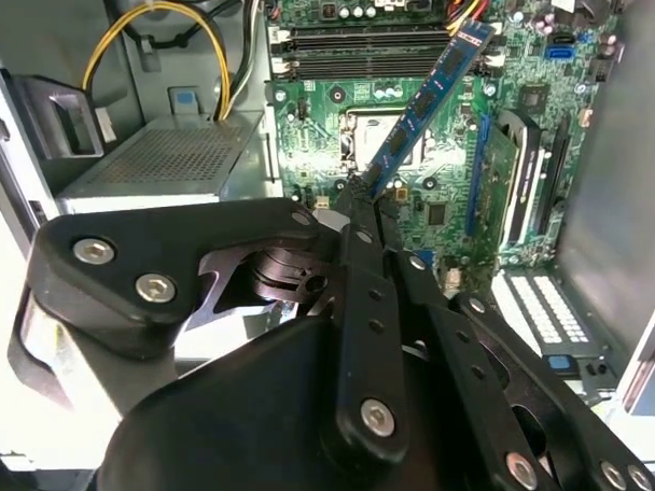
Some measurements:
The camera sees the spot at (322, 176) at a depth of 355 mm.
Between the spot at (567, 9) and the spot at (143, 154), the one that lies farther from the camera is the spot at (143, 154).
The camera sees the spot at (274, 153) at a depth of 350 mm.
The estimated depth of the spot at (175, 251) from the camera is 83 mm.
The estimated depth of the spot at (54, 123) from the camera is 194 mm.
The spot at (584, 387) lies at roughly 286 mm from the camera.
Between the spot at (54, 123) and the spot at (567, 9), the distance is 256 mm.
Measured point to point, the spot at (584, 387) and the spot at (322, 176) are 245 mm apart.
